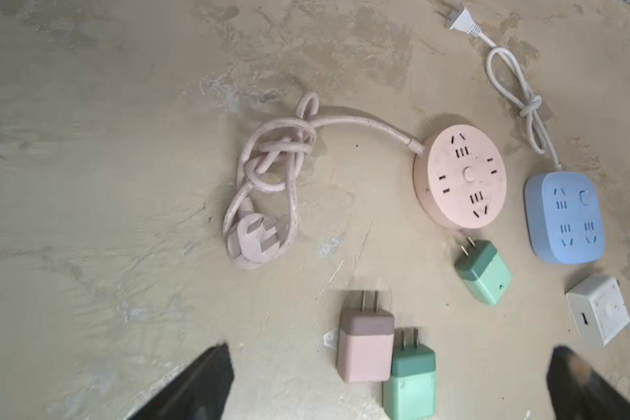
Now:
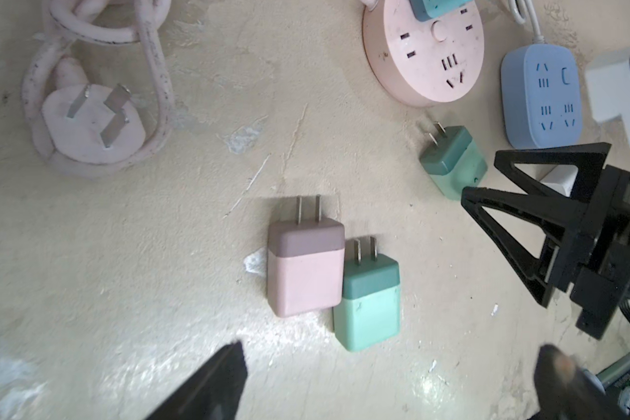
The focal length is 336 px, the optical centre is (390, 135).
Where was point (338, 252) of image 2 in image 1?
[389, 337]
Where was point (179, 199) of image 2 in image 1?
[289, 287]
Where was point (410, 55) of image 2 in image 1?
[445, 191]
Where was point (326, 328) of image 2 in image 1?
[377, 401]
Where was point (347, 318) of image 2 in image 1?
[394, 393]
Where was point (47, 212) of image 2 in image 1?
[219, 290]
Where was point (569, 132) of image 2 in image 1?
[591, 248]
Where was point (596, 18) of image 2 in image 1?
[619, 141]
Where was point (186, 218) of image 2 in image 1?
[291, 300]
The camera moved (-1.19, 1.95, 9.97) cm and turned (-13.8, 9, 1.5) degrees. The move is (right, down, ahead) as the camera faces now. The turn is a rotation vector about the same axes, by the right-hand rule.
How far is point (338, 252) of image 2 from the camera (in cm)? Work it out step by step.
In image 1: (389, 337)
Lens distortion: small, but non-square pixels can throw off triangulation
Depth by eye ≈ 20.2 cm
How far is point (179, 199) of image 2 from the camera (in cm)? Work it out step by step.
In image 1: (289, 287)
Lens distortion: small, but non-square pixels can throw off triangulation
Depth by eye ≈ 18.1 cm
